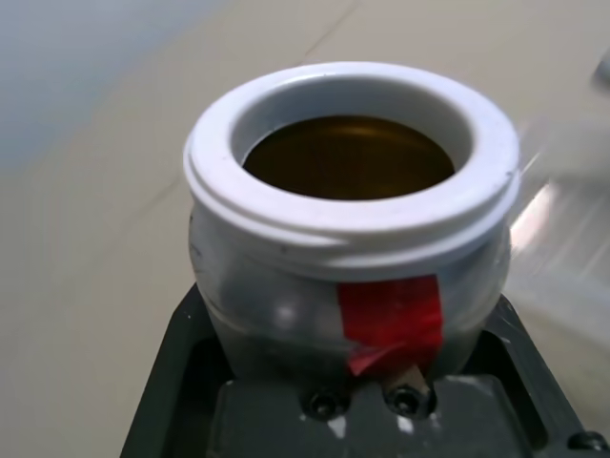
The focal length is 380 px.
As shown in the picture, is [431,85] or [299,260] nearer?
[299,260]

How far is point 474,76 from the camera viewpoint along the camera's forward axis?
341 millimetres

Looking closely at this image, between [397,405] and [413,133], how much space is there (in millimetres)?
53

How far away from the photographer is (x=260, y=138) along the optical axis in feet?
0.26

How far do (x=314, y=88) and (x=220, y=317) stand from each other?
4.9 centimetres

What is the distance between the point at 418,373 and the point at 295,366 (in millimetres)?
21

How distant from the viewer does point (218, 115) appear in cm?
7.0

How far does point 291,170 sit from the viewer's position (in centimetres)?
8.5

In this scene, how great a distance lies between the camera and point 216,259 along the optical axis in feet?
0.21

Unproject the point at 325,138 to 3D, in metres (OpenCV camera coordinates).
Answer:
(0.004, -0.020, 0.083)

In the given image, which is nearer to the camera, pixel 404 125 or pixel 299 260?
pixel 299 260

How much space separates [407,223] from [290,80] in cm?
4.3

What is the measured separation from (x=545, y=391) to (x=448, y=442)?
2.6cm

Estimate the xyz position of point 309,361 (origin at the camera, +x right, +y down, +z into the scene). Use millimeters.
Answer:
(0, 21, 62)

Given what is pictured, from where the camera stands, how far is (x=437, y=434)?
0.180 feet

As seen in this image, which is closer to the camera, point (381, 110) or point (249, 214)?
point (249, 214)

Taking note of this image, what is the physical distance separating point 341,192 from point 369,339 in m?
0.04

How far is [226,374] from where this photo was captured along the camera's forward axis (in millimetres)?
83

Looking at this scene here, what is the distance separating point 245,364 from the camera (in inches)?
2.84

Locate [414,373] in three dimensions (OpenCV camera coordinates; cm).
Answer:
(1.8, 2.4, 6.2)

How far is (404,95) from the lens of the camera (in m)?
0.08
